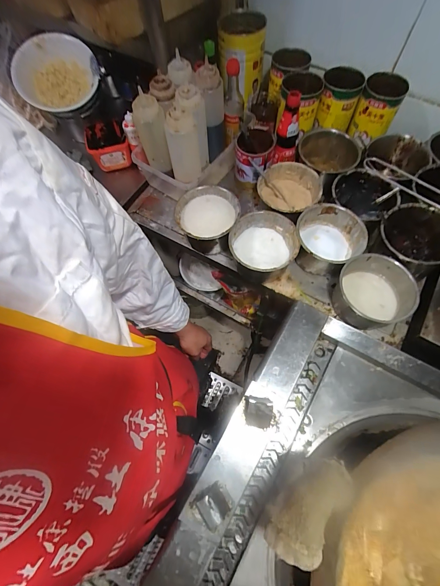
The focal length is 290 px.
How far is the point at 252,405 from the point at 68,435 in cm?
37.1

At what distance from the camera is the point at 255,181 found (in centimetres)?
75.7

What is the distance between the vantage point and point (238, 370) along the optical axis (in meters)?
1.418

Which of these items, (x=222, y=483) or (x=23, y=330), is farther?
(x=222, y=483)

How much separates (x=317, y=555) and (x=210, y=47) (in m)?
1.090

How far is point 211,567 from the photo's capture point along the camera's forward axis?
1.666ft

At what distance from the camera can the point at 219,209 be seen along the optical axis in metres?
0.703

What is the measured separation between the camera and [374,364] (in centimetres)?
61.6

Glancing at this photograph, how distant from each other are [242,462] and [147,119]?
2.422ft

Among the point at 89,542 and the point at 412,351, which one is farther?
the point at 412,351

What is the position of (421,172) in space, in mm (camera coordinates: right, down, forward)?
(471, -281, 669)

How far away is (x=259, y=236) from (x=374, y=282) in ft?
0.937

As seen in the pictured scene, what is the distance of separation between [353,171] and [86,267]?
69.3 cm

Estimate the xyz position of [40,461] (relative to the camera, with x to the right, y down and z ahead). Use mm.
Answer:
(-134, 126, 214)

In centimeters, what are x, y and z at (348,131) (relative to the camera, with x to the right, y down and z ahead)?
(34.3, -43.2, 76.5)

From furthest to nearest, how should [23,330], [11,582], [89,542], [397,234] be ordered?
[397,234] → [89,542] → [11,582] → [23,330]

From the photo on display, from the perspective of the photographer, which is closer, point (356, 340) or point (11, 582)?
point (11, 582)

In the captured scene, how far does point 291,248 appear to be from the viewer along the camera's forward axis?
2.251 feet

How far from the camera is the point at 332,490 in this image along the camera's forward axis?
35.8 cm

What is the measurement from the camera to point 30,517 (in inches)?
8.52

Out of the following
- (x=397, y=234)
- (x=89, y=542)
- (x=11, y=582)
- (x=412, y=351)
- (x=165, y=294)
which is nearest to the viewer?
(x=11, y=582)

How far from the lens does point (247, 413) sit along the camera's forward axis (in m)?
0.551

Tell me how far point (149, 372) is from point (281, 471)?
42.2cm
